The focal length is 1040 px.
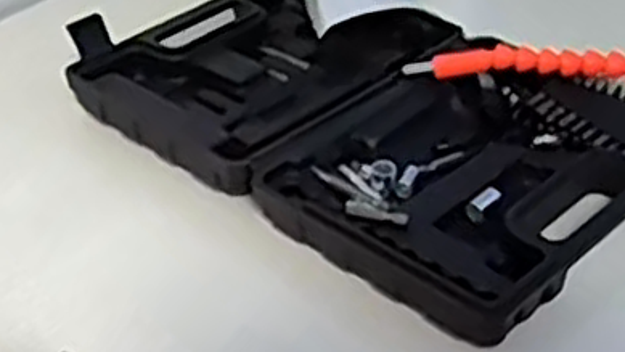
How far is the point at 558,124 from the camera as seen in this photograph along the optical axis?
2.023ft

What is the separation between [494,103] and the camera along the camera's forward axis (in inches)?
25.87

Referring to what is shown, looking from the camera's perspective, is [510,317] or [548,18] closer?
[510,317]

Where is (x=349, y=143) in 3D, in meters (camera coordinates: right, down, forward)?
(0.022, -0.019, 0.614)

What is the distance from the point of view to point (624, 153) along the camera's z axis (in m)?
0.593

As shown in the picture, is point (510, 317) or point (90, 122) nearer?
point (510, 317)

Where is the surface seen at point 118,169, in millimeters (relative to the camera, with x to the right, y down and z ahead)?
(-121, -4, 641)

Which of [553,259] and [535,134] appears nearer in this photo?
[553,259]

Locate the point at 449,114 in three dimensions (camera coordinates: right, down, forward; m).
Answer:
(0.085, -0.038, 0.657)

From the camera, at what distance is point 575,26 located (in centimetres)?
109.5

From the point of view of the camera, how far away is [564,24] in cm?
110.1

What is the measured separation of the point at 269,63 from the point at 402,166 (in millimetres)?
156

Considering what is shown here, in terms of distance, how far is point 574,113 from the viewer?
0.609 meters

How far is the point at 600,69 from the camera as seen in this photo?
623 mm

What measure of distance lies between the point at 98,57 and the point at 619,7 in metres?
0.561

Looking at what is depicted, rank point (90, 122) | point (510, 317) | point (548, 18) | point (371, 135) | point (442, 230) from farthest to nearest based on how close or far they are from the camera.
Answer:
point (548, 18) → point (90, 122) → point (371, 135) → point (442, 230) → point (510, 317)

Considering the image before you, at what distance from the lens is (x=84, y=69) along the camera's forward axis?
674 millimetres

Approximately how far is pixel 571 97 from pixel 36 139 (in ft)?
1.118

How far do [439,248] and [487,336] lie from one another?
2.32 inches

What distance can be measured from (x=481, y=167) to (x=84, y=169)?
246 mm

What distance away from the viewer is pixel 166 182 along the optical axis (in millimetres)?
626

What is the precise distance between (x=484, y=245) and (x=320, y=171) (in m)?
0.099

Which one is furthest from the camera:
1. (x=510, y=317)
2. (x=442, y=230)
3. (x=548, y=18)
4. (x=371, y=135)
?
(x=548, y=18)
